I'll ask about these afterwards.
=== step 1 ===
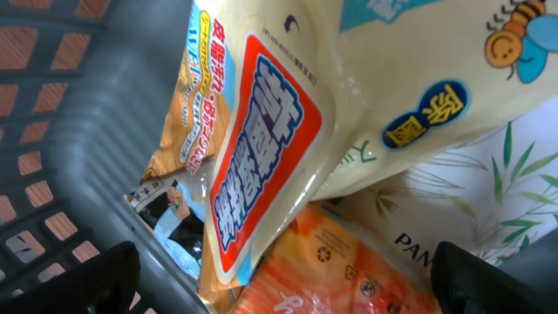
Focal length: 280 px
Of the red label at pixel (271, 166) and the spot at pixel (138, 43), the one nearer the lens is the red label at pixel (271, 166).
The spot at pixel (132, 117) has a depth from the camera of 18 cm.
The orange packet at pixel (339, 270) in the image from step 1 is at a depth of 9 cm.
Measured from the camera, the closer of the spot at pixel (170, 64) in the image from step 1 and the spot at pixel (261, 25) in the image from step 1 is the spot at pixel (261, 25) in the image from step 1.
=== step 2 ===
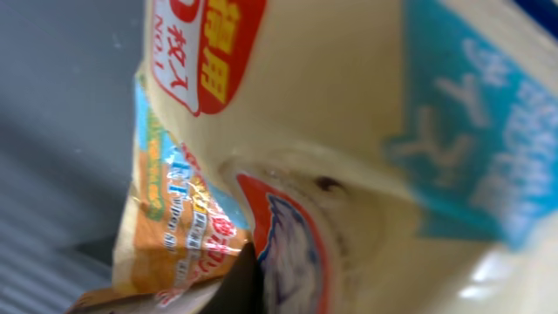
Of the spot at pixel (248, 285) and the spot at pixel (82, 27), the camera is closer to the spot at pixel (248, 285).
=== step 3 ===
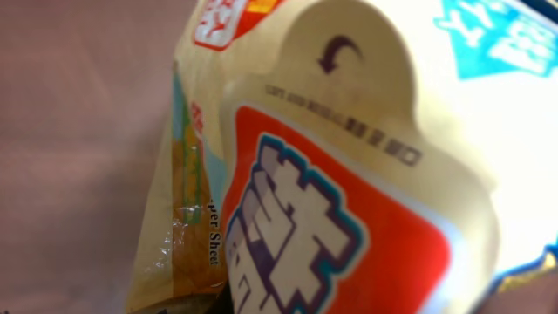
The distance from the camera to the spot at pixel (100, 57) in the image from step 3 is 35 cm.
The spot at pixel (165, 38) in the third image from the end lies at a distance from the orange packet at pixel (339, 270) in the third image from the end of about 14 cm.
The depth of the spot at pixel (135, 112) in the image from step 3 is 36 cm.
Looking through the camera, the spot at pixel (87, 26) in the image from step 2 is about 11 cm away.
